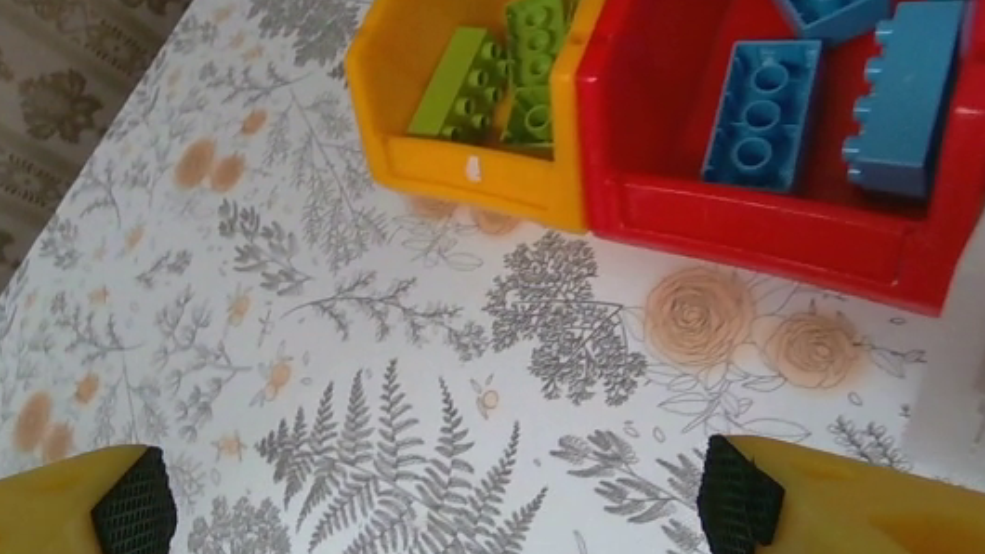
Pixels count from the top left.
Operator: Distance the end effector must still advance to come level with the red bin at pixel [720, 220] in inches?
Robot: I'd say 5.9 inches.
Operator: Need to know: does aligning with the red bin at pixel [720, 220] require a leftward move of the jaws? Return a boolean.
Robot: False
